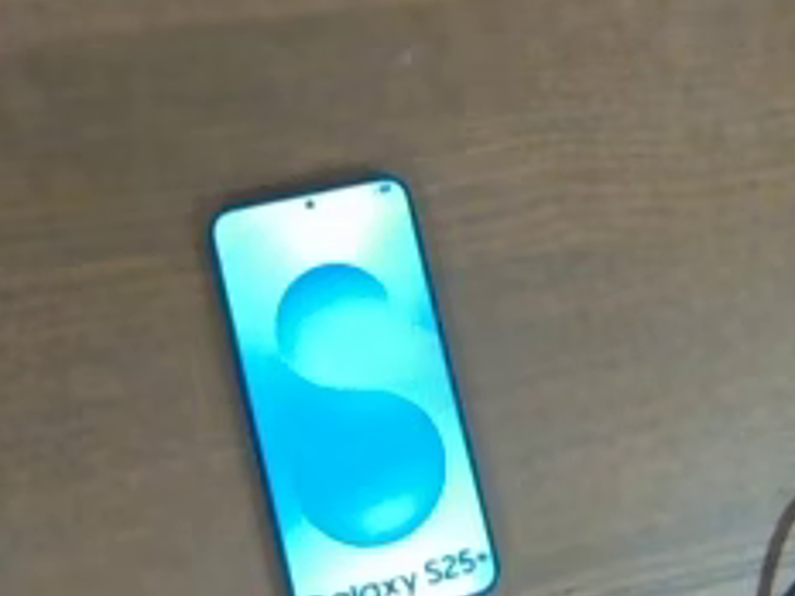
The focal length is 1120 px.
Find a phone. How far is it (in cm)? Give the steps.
Position in the image: (371, 484)
Endpoints: (254, 431), (455, 384)
Span in the image = sqrt((455 - 254)**2 + (431 - 384)**2) = 206 px
True span ~ 7.4 cm
Distance from the camera = focal length * true span / span in the image = 1120 * 7.4 / 206 = 40.2 cm
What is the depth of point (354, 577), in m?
0.40
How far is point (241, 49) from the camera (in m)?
0.42
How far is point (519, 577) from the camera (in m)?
0.42
